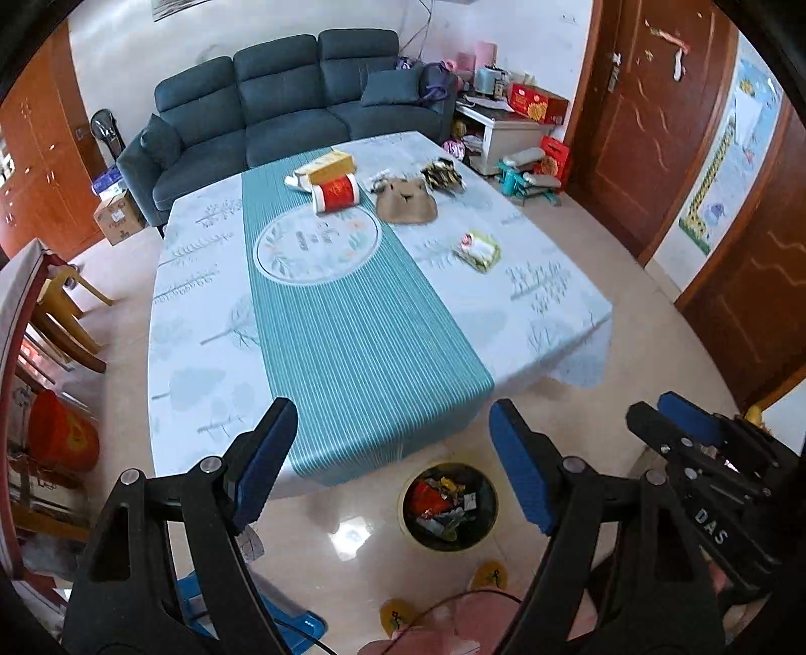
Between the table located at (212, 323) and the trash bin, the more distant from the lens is the trash bin.
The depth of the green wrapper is 17.0 in.
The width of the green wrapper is 2.5 in.
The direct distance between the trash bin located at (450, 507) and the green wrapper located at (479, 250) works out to 26.5 in.
